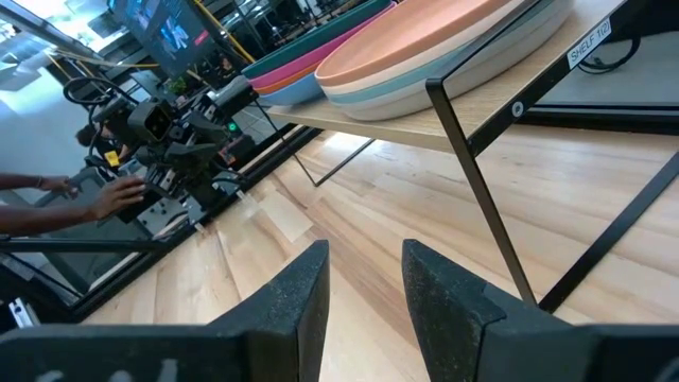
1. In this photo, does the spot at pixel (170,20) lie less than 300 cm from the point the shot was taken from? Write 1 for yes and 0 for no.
1
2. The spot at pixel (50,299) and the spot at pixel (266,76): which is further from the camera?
The spot at pixel (50,299).
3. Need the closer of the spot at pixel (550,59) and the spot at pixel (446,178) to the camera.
The spot at pixel (550,59).
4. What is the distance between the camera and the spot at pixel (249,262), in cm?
49.9 cm.
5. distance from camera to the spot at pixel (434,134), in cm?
18.2 cm.
